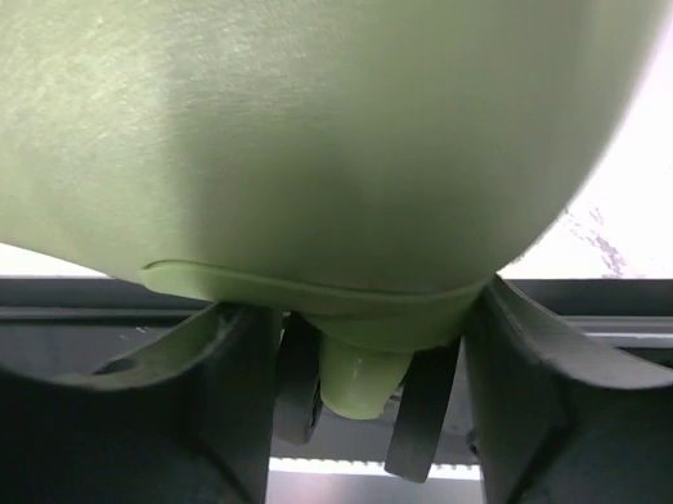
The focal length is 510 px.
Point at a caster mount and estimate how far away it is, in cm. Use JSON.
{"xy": [358, 382], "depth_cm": 13.2}
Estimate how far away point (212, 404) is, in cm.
8.0
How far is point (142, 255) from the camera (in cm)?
10.8
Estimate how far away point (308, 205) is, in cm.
9.7
